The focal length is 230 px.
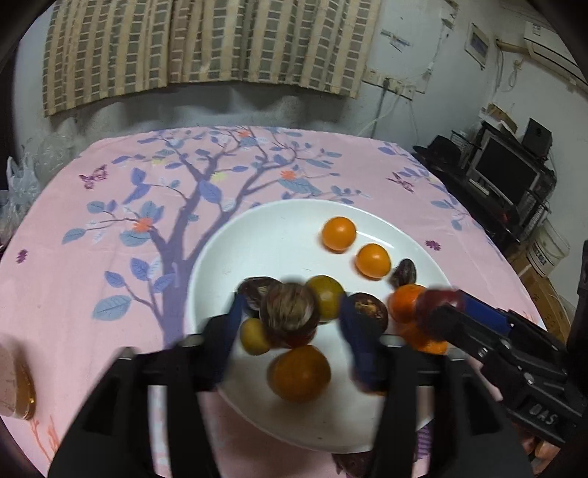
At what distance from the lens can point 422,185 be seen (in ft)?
1.459

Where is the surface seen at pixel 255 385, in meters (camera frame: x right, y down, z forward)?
(-0.024, 0.098, 0.131)

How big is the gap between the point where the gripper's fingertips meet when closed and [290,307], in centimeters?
0.5

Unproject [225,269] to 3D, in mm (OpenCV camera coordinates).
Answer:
(-57, 24, 194)

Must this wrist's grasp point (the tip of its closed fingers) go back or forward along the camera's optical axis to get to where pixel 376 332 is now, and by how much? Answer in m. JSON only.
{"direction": "back", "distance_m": 0.050}

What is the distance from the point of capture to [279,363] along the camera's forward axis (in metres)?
0.125

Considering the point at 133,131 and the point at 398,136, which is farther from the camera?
the point at 398,136

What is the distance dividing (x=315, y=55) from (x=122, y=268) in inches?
33.43

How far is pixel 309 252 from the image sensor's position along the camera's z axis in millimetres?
241

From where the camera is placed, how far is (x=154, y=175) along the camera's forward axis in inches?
11.56

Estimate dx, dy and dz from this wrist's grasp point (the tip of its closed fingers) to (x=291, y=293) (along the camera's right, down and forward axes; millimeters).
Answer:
(1, -3, 7)

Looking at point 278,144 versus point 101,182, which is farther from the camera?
point 278,144

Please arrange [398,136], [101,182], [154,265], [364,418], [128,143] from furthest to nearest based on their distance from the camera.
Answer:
[398,136] → [128,143] → [101,182] → [154,265] → [364,418]

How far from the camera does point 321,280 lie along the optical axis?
0.172 m

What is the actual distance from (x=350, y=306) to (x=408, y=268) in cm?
14.3

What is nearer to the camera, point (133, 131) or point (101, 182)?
point (101, 182)

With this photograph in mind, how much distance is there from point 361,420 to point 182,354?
0.459 ft

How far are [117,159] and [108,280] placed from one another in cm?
28.3

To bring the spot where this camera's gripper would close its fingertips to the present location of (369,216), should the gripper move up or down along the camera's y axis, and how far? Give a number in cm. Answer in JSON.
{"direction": "up", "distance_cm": 6.7}

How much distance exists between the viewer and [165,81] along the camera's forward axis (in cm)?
52.7

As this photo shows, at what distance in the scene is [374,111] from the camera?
3.122ft

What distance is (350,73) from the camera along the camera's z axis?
2.283ft

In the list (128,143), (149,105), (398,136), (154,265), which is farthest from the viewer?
(398,136)

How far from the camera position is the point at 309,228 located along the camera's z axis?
10.21 inches

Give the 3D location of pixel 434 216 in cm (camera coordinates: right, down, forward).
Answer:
(26.7, -4.7, 35.8)

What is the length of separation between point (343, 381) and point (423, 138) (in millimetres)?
1404

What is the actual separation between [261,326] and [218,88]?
0.950 metres
